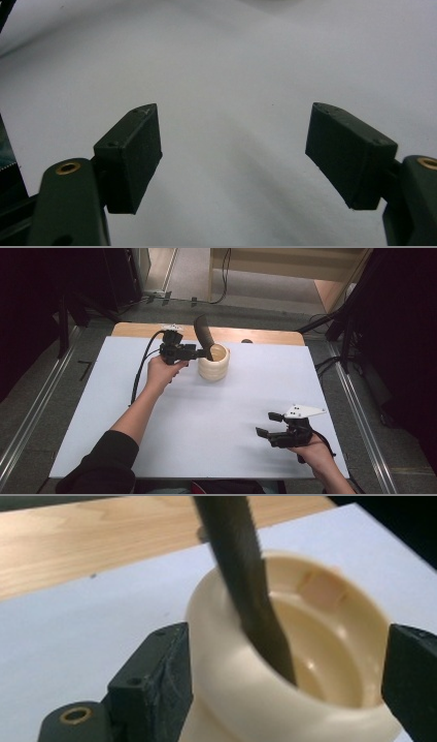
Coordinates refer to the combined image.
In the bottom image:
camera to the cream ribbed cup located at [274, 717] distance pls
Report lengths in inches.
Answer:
4.4
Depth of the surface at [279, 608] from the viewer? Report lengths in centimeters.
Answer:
18.7
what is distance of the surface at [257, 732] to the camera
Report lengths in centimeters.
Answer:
11.6
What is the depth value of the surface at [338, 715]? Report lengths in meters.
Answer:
0.113
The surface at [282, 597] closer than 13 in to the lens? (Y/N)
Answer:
Y
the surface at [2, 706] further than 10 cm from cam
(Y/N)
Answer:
Y
